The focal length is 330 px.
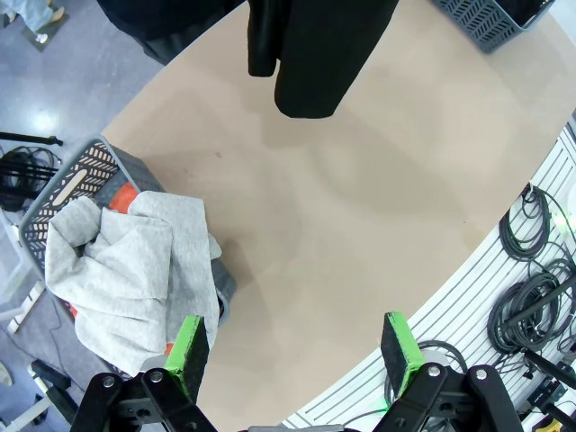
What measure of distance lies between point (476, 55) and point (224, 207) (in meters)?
0.541

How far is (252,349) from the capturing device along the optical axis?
0.506 meters

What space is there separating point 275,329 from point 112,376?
1.437 feet

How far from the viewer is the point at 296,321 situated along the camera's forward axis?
19.79 inches

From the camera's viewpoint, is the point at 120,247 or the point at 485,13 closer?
the point at 120,247

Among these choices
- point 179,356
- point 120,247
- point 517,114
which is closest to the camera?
point 179,356

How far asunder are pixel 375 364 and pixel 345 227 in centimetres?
35.5

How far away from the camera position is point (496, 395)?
72 mm

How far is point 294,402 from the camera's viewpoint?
19.92 inches

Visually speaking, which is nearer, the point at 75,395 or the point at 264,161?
the point at 264,161

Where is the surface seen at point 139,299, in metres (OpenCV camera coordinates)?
(-0.156, 0.086, 0.313)

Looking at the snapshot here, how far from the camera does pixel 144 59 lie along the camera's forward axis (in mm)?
1374

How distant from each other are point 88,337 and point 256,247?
0.280 meters

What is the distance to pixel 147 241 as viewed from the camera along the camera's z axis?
1.123 ft

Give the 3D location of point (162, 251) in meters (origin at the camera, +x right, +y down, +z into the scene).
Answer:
(-0.139, 0.038, 0.347)

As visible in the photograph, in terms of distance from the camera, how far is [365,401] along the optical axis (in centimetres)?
64.6

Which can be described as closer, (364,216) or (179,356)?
(179,356)

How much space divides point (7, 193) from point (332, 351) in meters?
1.773

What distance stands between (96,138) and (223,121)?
7.96 inches

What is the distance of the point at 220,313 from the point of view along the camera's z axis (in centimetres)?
39.5

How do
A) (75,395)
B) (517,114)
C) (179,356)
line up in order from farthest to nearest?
(75,395) > (517,114) > (179,356)

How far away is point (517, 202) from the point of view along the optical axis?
61.7 centimetres

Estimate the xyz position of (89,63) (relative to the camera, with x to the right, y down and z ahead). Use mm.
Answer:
(-1052, -824, 1377)
